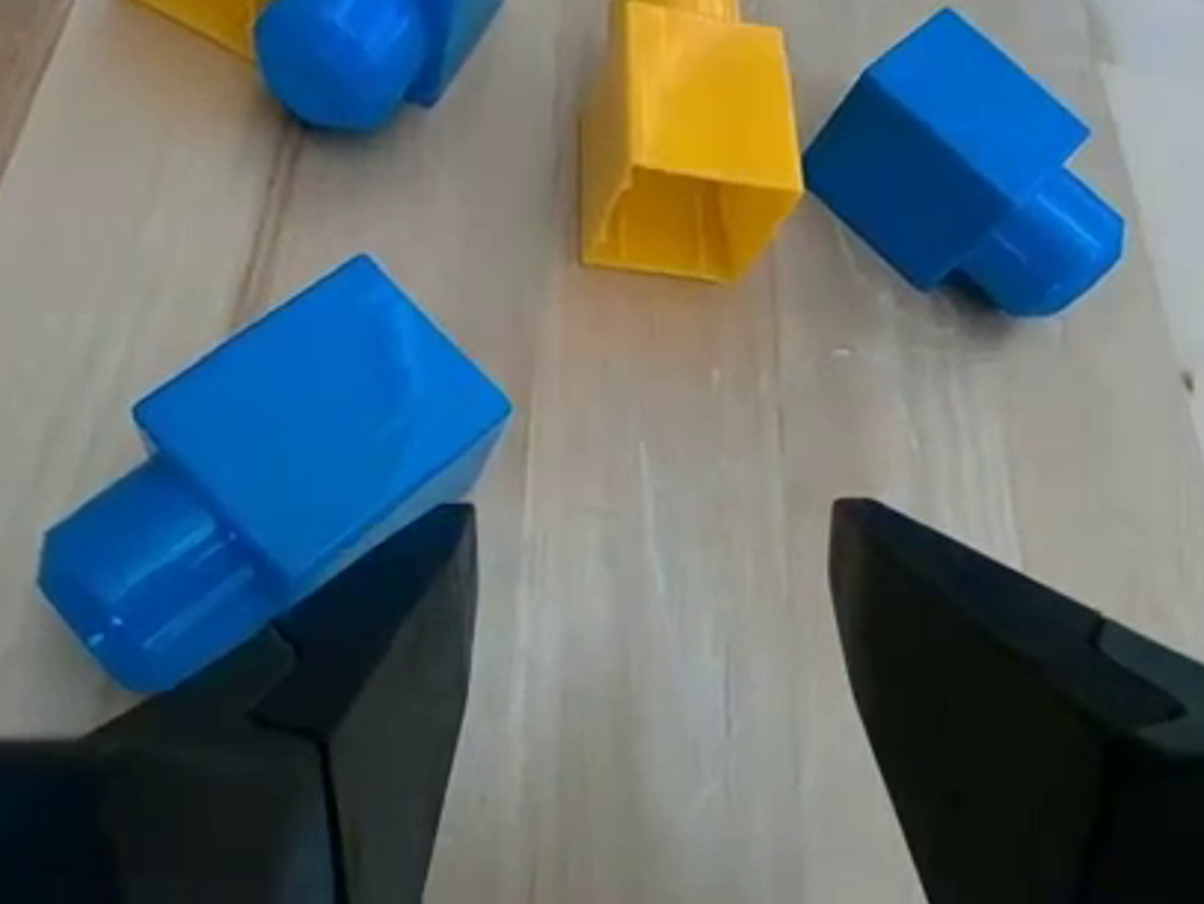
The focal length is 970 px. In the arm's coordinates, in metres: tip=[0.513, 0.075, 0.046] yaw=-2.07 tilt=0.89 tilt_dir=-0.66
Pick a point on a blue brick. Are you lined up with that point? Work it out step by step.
Blue brick: pixel (283, 472)
Spot straight below the gripper: (570, 643)
Offset right in the image ~ -0.042 m
Offset up in the image ~ 0.011 m
Image right, in the arm's axes = (cos(yaw), sin(yaw)) = (cos(-2.07), sin(-2.07)) = (-0.479, -0.878)
Image up, in the arm's axes = (-sin(yaw), cos(yaw)) = (0.878, -0.479)
Move = offset right * image right + offset up * image up = -0.042 * (-0.479, -0.878) + 0.011 * (0.878, -0.479) = (0.030, 0.032) m
New position = tip + move = (0.513, 0.075) + (0.030, 0.032) = (0.543, 0.107) m
Length of the move = sqrt(0.030**2 + 0.032**2) = 0.044 m
Lined up (within 0.02 m)? 0.044 >= 0.02, so no
